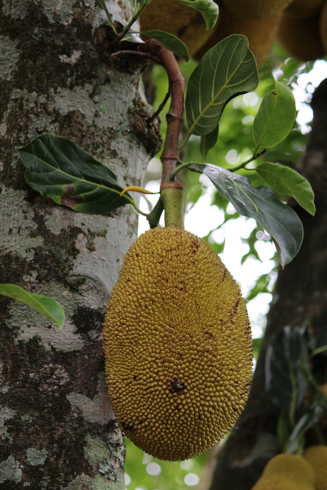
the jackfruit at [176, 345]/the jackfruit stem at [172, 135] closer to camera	the jackfruit
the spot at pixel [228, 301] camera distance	86.3 centimetres
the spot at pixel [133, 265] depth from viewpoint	88.0 centimetres
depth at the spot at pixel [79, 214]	95.1 centimetres
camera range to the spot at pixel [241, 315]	86.5 centimetres
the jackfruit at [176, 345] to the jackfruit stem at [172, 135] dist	35.2 centimetres
